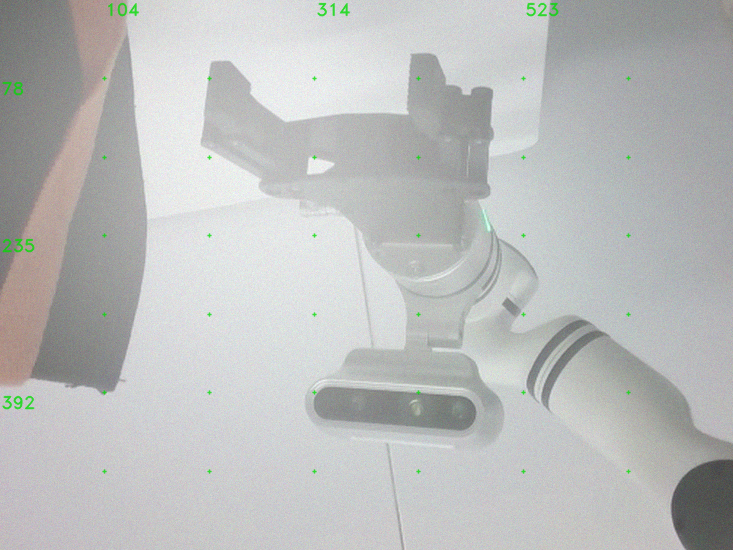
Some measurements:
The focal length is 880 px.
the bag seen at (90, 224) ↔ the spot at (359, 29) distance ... 30 centimetres
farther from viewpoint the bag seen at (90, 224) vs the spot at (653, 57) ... The spot at (653, 57)
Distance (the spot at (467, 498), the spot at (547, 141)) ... 33 centimetres
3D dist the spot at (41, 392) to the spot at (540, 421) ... 48 centimetres
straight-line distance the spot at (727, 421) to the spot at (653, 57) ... 33 centimetres
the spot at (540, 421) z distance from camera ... 77 centimetres
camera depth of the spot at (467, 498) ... 77 centimetres
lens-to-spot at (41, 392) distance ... 87 centimetres
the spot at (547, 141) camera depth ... 80 centimetres
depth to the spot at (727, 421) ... 74 centimetres
